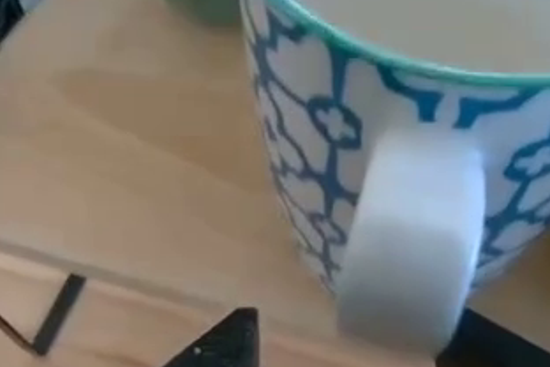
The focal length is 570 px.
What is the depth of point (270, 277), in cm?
17.2
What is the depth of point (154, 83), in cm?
21.5
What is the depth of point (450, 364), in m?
0.100
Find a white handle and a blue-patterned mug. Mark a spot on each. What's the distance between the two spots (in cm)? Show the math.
White handle: pixel (404, 284), depth ~ 7.4 cm
Blue-patterned mug: pixel (415, 122), depth ~ 7.9 cm
Gap in the image plane ~ 2.2 cm
Depth gap = 7.9 - 7.4 = 0.5 cm
Total distance = sqrt(gap in the image plane**2 + depth gap**2) = sqrt(2.2**2 + 0.5**2) = 2.3 cm
